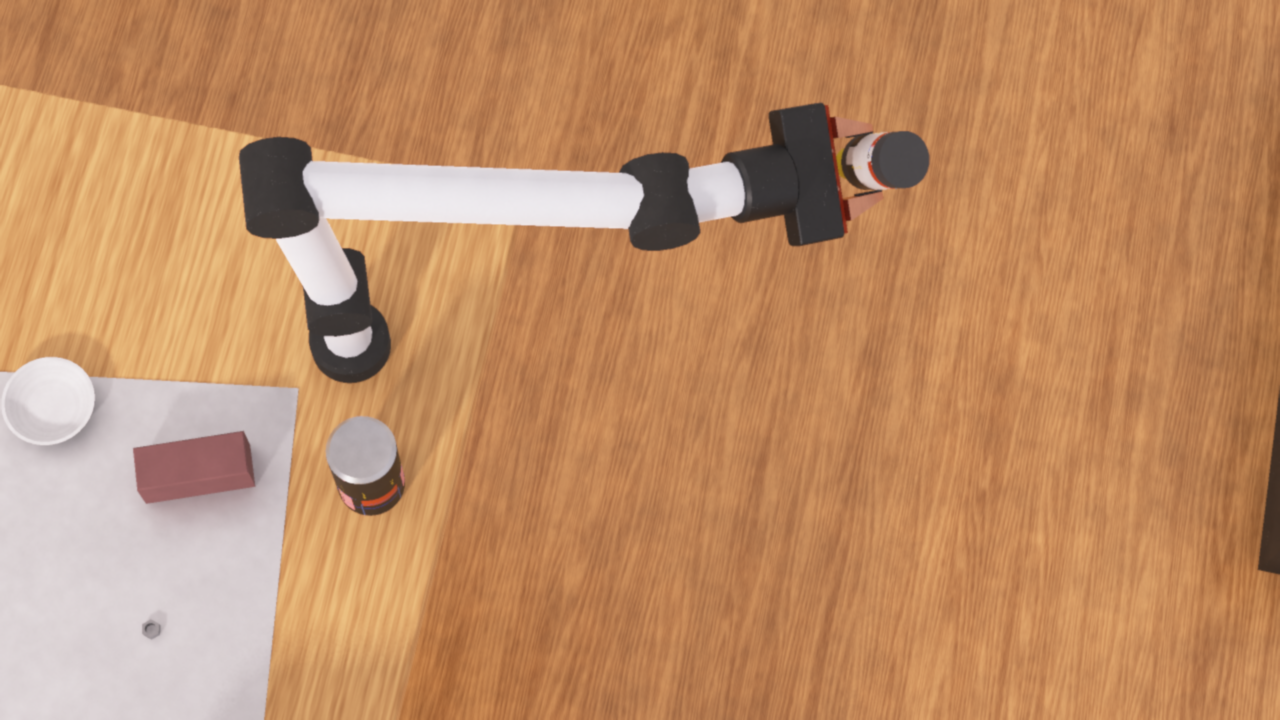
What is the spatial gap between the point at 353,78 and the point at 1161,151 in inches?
47.27

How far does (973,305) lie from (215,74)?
3.819 ft

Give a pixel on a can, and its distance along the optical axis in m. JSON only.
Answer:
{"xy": [365, 465], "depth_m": 2.117}

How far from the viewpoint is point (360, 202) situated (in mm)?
1890

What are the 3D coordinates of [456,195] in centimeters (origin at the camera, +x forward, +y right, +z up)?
(190.3, -15.4, 13.8)

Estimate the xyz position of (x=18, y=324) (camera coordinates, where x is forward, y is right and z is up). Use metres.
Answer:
(2.282, -0.624, 0.036)

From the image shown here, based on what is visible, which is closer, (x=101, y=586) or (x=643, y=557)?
(x=101, y=586)

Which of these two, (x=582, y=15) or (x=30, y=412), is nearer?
(x=30, y=412)

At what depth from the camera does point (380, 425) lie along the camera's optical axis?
2130 millimetres

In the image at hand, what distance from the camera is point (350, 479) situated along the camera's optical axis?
211.4 centimetres

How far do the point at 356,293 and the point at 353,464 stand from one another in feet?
0.522

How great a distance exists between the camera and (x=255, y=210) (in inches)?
73.40

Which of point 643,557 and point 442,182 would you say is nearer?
point 442,182

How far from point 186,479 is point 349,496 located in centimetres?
15.9

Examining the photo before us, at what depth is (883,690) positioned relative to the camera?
3.090 meters

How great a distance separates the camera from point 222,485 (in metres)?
2.207

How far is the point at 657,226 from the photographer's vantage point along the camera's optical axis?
75.69 inches

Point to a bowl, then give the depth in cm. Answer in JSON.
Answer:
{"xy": [47, 401], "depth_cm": 225.0}

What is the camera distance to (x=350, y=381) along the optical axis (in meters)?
2.261
